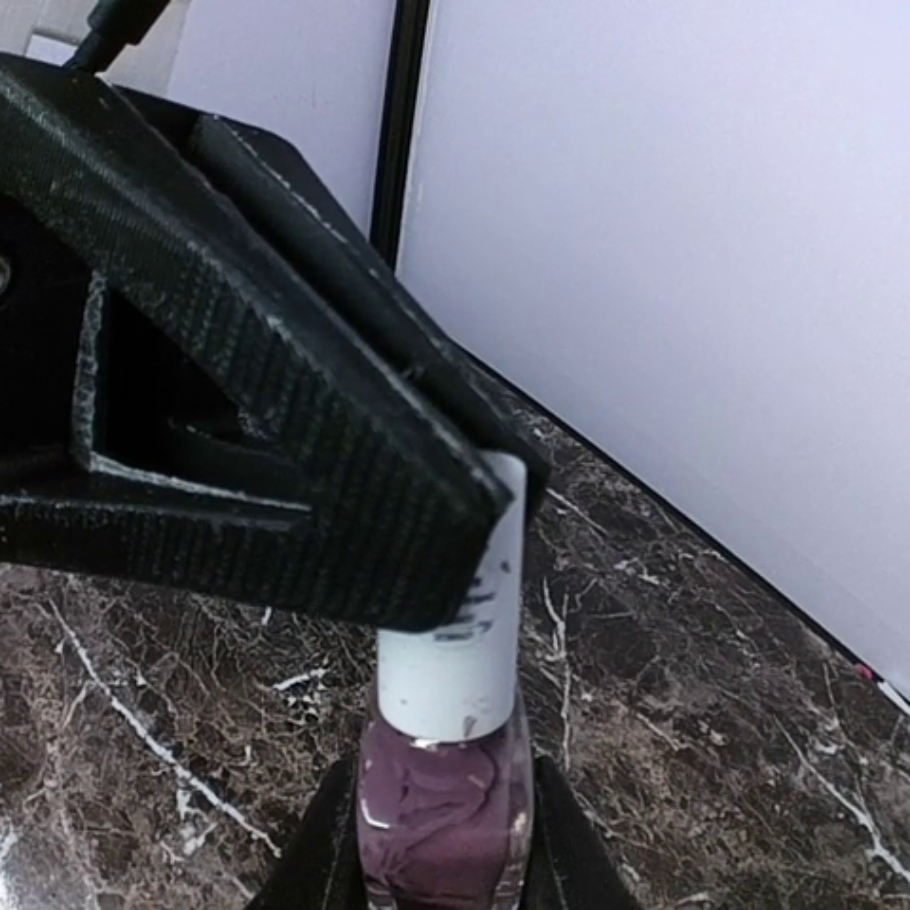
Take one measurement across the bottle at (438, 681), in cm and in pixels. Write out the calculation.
Real size ≈ 1.6 cm
Opposite edges: (376, 681), (516, 681)
Size in pixels = 516 - 376 = 140 px
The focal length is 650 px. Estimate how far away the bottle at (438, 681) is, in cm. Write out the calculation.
Depth = focal length · real size / size in pixels = 650 · 1.6 / 140 = 7.4 cm
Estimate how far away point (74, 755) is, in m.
0.35
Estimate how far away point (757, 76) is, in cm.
42.9
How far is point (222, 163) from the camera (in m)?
0.08
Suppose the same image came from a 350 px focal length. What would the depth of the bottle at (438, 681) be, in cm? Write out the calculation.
Depth = focal length · real size / size in pixels = 350 · 1.6 / 140 = 4.0 cm
